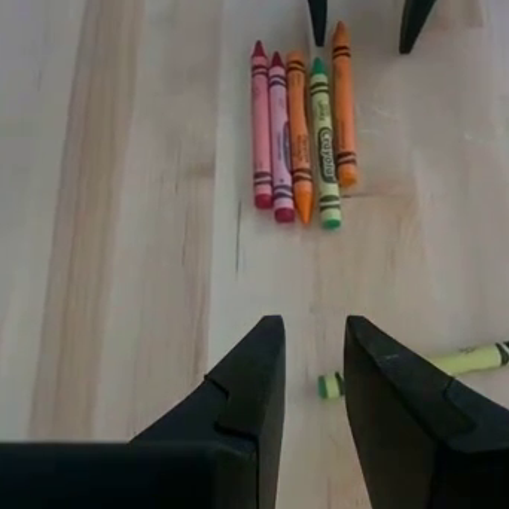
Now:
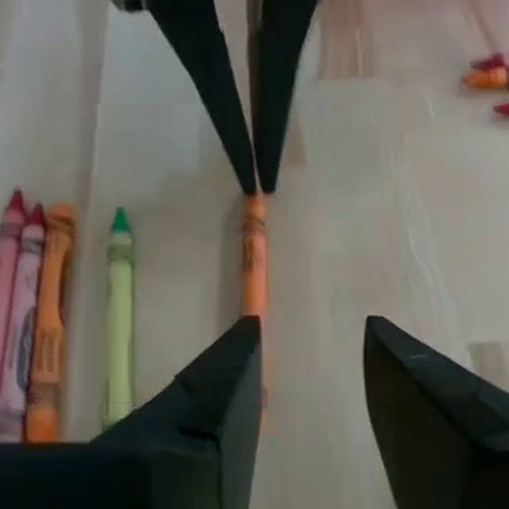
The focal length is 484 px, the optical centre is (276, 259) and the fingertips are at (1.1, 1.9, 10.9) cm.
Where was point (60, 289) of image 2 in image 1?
[304, 108]
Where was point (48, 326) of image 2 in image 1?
[300, 133]
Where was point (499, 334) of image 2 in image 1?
out of view
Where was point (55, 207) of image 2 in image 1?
[289, 54]
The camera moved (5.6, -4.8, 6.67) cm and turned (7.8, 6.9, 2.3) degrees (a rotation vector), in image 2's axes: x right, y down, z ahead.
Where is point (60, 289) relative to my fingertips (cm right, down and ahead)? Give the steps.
In image 1: (304, 108)
Lens distortion: small
With the camera's turn undone = (304, 108) rotated by (-7.8, -6.9, -2.3) degrees = (241, 178)
Parallax in x = 241 - 60 = 181 px
Pixels from centre = 241 - 276 = -35 px
Depth = (focal length · move right - pixels from centre · move ahead) / parallax = (484 · 5.6 - (-35) · 6.67) / 181 = (2710.4 - (-233.45)) / 181 = 2943.85 / 181 = 16.3 cm
Right of the camera = (x - centre x) · depth / focal length = (60 - 276) · 16.3 / 484 = -7.3 cm
Down from the camera = (y - centre y) · depth / focal length = (289 - 259) · 16.3 / 484 = 1.0 cm
From the fingertips = (right, down, depth) - fingertips = (-7.3, 1.0, 16.3) - (1.1, 1.9, 10.9) = (-8.4, -0.9, 5.4) cm
Between the fingers? no
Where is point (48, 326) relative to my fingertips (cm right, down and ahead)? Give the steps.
In image 1: (300, 133)
Lens distortion: small
With the camera's turn undone = (300, 133) rotated by (-7.8, -6.9, -2.3) degrees = (238, 202)
Parallax in x = 238 - 48 = 190 px
Pixels from centre = 238 - 276 = -38 px
Depth = (focal length · move right - pixels from centre · move ahead) / parallax = (484 · 5.6 - (-38) · 6.67) / 190 = (2710.4 - (-253.46)) / 190 = 2963.86 / 190 = 15.6 cm
Right of the camera = (x - centre x) · depth / focal length = (48 - 276) · 15.6 / 484 = -7.3 cm
Down from the camera = (y - centre y) · depth / focal length = (326 - 259) · 15.6 / 484 = 2.2 cm
From the fingertips = (right, down, depth) - fingertips = (-7.3, 2.2, 15.6) - (1.1, 1.9, 10.9) = (-8.4, 0.3, 4.7) cm
Between the fingers? no
